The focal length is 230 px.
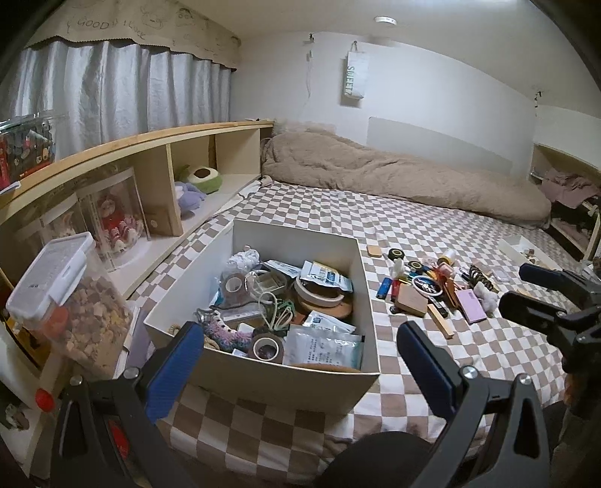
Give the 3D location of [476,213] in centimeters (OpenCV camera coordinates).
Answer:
(102.0, -25.0, 101.1)

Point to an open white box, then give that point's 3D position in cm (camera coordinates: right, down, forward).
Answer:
[289,387], at (-0.9, 13.9, 21.9)

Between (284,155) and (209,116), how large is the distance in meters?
0.47

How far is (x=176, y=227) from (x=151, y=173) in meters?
0.16

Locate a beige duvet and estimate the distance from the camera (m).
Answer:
(394, 176), 1.070 m

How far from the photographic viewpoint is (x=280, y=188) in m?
1.03

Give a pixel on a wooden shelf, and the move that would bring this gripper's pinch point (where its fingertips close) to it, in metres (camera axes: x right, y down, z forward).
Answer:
(158, 176), offset (-0.341, -0.232, 0.334)

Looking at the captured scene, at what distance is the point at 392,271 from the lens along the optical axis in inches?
22.19

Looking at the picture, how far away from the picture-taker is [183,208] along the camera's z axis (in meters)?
0.63

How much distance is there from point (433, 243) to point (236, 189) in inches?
30.92

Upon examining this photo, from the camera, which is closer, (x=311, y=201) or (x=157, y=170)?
(x=157, y=170)

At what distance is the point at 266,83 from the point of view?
1129 mm

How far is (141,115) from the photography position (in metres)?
0.59

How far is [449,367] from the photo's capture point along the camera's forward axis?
2.61 inches

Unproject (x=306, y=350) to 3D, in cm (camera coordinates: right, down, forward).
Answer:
(1.1, 11.5, 26.9)

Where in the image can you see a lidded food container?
(68, 297)

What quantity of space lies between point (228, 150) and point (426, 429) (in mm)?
1291

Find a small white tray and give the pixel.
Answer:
(518, 248)

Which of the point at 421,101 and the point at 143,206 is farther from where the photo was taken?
the point at 421,101

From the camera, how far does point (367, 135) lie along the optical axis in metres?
1.22

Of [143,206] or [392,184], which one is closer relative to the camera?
[143,206]

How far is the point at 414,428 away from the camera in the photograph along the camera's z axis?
22.5 centimetres
